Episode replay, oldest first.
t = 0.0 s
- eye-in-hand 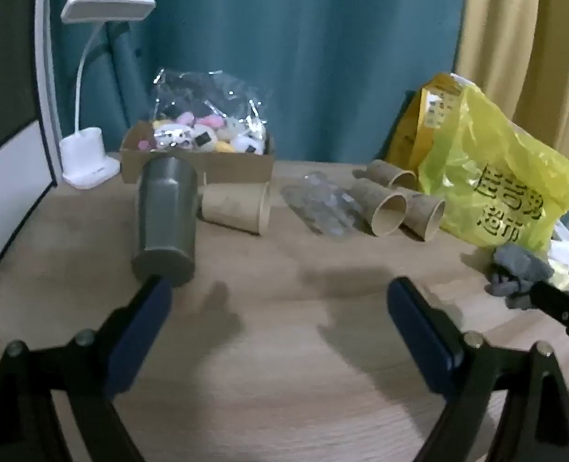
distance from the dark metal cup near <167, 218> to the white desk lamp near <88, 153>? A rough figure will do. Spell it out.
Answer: two hundred eighty-one millimetres
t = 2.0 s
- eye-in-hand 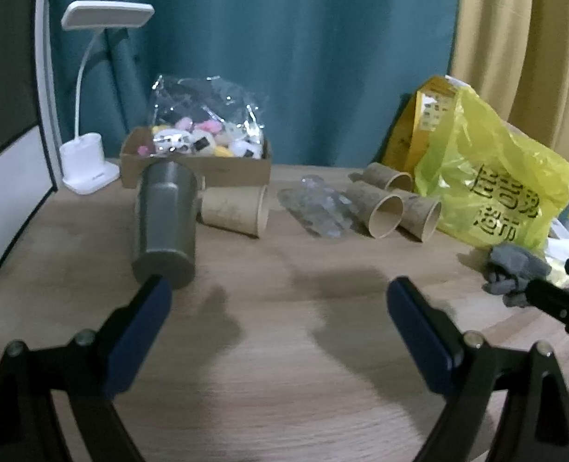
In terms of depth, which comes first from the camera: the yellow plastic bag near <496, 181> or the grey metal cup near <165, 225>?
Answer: the grey metal cup
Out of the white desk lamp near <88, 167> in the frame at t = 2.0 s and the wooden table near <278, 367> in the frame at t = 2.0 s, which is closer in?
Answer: the wooden table
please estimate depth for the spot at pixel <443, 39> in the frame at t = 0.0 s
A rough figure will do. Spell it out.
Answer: four hundred forty-six millimetres
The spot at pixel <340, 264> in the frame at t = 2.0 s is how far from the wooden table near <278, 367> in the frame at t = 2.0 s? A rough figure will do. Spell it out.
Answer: one hundred seventy-two millimetres
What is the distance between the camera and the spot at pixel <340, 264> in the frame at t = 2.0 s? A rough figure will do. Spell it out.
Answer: three hundred seventy-nine millimetres
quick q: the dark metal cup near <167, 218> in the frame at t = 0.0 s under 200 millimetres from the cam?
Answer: no
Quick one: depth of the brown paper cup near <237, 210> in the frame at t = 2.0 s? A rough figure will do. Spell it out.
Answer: three hundred sixty-three millimetres
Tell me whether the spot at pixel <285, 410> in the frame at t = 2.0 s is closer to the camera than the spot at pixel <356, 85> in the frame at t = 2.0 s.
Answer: yes
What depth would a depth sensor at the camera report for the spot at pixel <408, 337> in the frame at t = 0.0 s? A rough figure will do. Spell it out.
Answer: ninety-two millimetres
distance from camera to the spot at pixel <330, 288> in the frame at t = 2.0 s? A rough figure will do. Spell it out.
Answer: three hundred forty-four millimetres
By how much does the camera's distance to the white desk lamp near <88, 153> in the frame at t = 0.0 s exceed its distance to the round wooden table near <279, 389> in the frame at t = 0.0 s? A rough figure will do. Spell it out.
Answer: one hundred seventy millimetres
